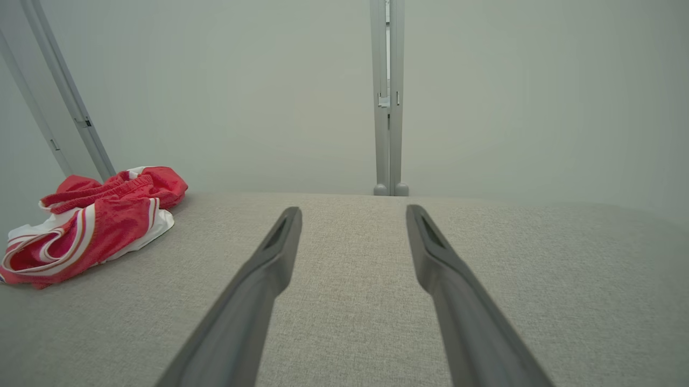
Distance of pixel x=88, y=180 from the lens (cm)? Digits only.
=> 41.8
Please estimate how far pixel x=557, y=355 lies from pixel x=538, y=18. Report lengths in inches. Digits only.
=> 23.1
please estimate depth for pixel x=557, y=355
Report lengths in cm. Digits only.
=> 19.5
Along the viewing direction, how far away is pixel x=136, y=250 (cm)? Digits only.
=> 35.6
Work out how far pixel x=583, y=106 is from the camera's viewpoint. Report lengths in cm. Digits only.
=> 53.4
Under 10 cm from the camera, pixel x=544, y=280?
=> no
